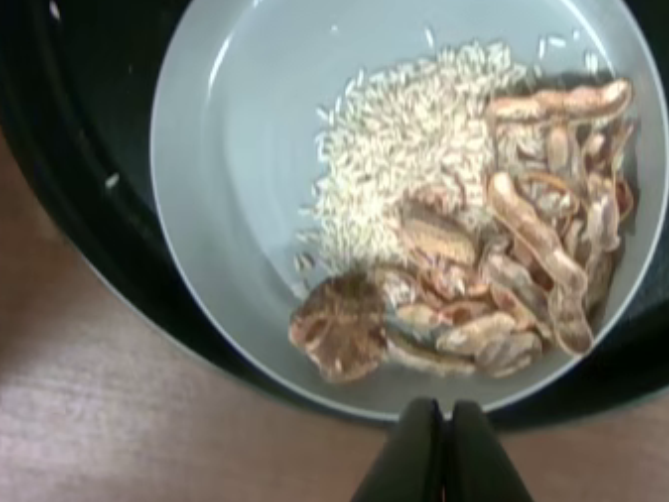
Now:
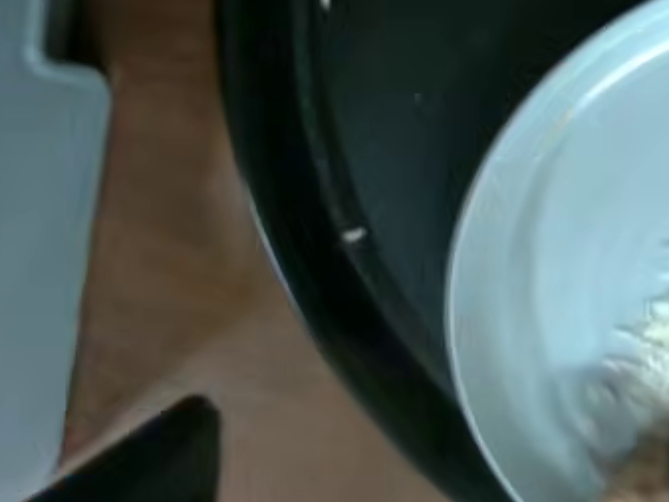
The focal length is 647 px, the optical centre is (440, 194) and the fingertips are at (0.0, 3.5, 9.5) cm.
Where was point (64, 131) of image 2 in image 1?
out of view
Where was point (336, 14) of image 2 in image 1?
[66, 20]
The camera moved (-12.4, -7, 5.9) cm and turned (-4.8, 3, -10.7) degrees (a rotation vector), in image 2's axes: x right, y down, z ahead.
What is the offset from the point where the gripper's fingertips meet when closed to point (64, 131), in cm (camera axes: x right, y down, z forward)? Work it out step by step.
In image 1: out of view, so can't triangulate
Depth ≈ 20.3 cm
Right of the camera = (x - centre x) * depth / focal length = (64 - 440) * 20.3 / 647 = -11.8 cm
Down from the camera = (y - centre y) * depth / focal length = (131 - 194) * 20.3 / 647 = -2.0 cm
Offset = (right, down, depth) - fingertips = (-11.8, -2.0, 20.3) - (0.0, 3.5, 9.5) = (-11.8, -5.5, 10.8) cm
Between the fingers? no
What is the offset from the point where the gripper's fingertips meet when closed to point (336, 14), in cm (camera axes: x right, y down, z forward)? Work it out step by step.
In image 1: (66, 20)
Lens distortion: small
Without the rotation = (66, 20) rotated by (4.8, -3, 10.7) degrees = (54, -121)
Disparity in x = 54 - 336 = -282 px
Pixels from centre = 54 - 440 = -386 px
Depth = (focal length * move right - pixels from centre * move ahead) / disparity = (647 * (-12.4) - (-386) * 5.9) / (-282) = (-8022.8 - (-2277.4)) / (-282) = -5745.4 / (-282) = 20.4 cm
Right of the camera = (x - centre x) * depth / focal length = (336 - 440) * 20.4 / 647 = -3.3 cm
Down from the camera = (y - centre y) * depth / focal length = (14 - 194) * 20.4 / 647 = -5.7 cm
Offset = (right, down, depth) - fingertips = (-3.3, -5.7, 20.4) - (0.0, 3.5, 9.5) = (-3.3, -9.2, 10.9) cm
Between the fingers? no
